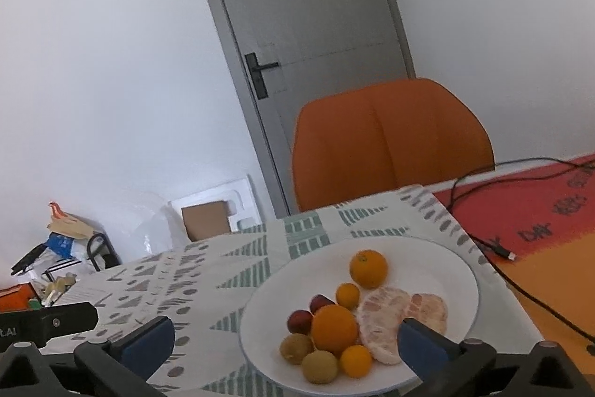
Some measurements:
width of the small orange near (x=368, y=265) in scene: 3.8 centimeters
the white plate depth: 31.7 centimeters
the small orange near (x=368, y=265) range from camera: 32.9 centimeters
